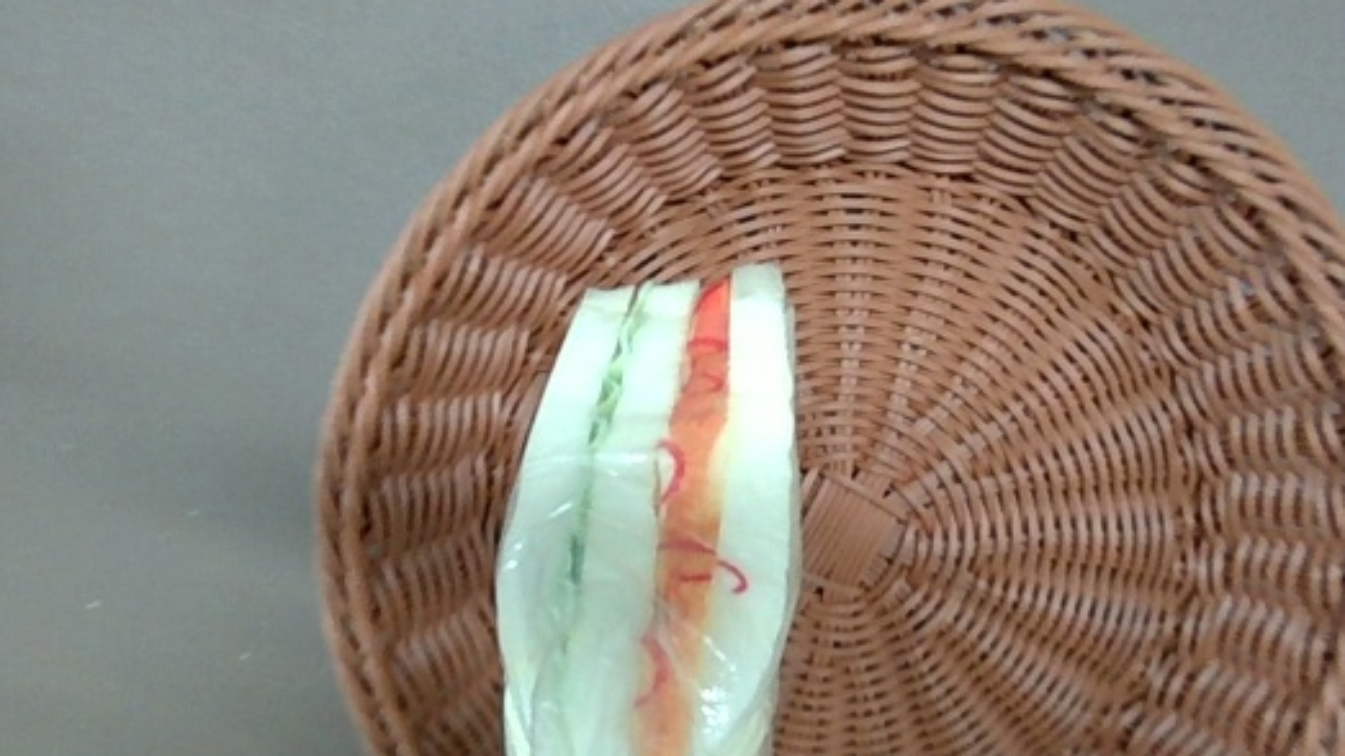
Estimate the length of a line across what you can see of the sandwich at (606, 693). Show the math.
Actual size ≈ 4.3 cm
Edges: (505, 693), (777, 693)
Size in the image = 777 - 505 = 272 px
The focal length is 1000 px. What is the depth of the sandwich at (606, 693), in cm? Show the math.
Distance from the camera = focal length * actual size / size in the image = 1000 * 4.3 / 272 = 15.8 cm
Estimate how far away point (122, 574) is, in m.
0.329
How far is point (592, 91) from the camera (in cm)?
24.5
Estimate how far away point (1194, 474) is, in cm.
30.0
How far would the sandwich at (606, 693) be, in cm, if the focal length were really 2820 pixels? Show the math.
Distance from the camera = focal length * actual size / size in the image = 2820 * 4.3 / 272 = 44.6 cm
